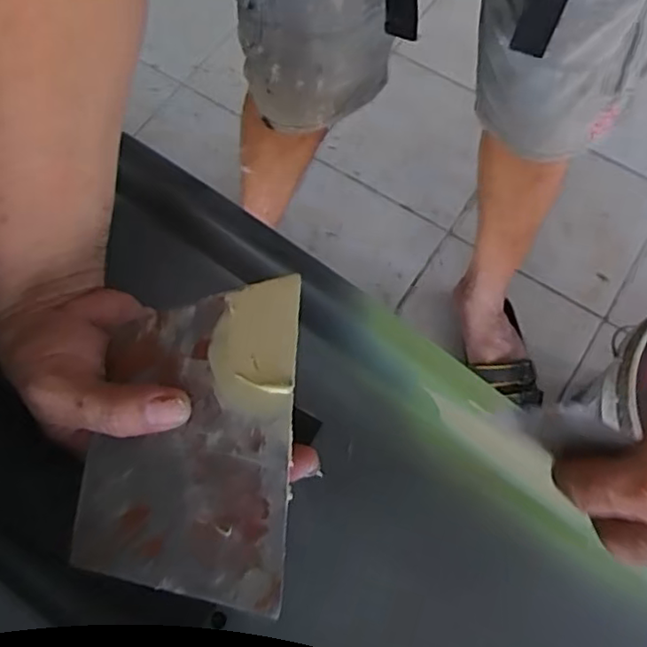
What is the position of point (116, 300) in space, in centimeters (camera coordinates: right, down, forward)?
(-11.0, -1.3, 33.6)

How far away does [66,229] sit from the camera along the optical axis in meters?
0.32

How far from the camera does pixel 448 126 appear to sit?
3.778ft

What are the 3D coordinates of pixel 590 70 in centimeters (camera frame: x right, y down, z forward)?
(24.8, -23.5, 58.5)

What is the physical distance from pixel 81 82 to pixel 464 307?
2.515 feet

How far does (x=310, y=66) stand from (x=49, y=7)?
1.273 ft

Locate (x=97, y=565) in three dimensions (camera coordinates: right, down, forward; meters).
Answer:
(-0.096, 0.103, 0.268)

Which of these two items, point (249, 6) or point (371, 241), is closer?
point (249, 6)

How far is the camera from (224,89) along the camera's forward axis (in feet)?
3.95

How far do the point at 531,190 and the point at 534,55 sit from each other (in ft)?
0.69

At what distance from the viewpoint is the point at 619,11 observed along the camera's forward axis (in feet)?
1.74

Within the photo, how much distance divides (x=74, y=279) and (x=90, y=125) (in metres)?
0.08

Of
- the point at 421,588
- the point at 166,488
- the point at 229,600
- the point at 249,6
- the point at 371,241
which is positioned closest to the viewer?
the point at 229,600

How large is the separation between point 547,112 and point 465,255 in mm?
480

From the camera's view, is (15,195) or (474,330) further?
(474,330)

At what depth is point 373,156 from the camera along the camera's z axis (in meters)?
1.15

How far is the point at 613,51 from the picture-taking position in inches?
22.81

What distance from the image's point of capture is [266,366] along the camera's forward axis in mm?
284

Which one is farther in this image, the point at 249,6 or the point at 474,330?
the point at 474,330

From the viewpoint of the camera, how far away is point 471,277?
95.8cm

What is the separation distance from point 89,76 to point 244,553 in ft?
0.74

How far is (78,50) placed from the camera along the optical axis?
0.29 metres

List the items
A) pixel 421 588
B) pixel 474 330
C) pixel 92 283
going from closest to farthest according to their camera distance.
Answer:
pixel 92 283 → pixel 421 588 → pixel 474 330
